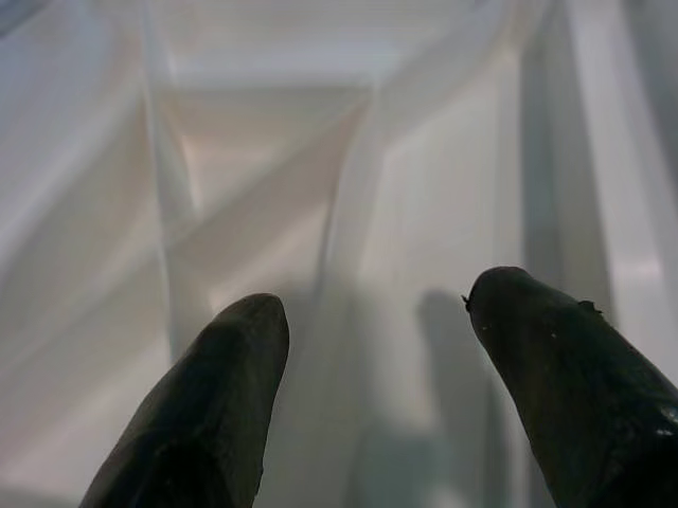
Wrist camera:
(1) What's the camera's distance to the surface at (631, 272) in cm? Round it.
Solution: The camera is 12 cm from the surface at (631, 272).
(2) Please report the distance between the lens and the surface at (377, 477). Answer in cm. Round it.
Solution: 11 cm.
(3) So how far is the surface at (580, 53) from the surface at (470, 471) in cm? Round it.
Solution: Straight line: 15 cm.
